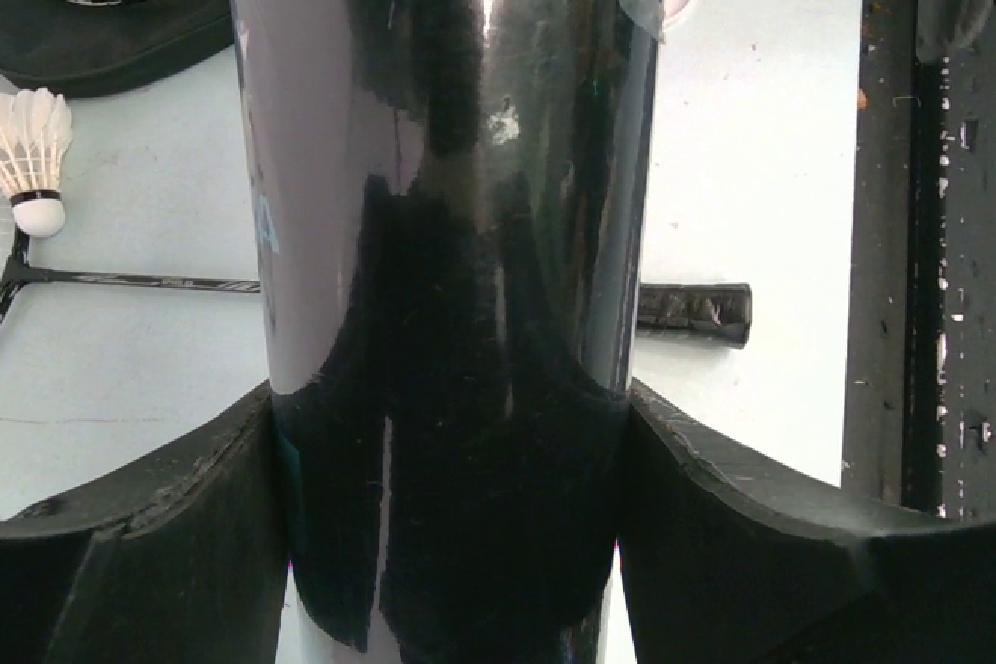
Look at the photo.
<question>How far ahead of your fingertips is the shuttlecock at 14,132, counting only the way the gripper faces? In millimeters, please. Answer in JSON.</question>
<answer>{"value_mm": 234}</answer>
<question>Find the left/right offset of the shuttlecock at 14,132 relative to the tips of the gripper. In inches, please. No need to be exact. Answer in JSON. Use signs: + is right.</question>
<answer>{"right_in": -10}</answer>
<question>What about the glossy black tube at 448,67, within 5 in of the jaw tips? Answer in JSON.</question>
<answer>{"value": true}</answer>
